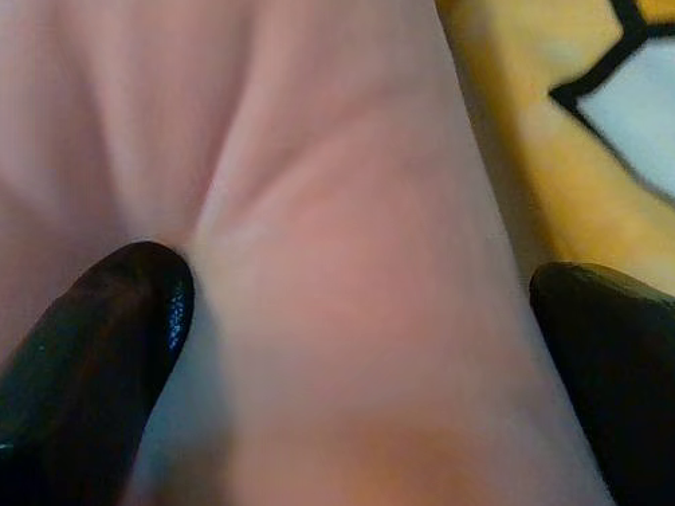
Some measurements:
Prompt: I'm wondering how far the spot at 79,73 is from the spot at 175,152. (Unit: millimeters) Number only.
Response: 21

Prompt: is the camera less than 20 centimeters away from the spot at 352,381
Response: yes

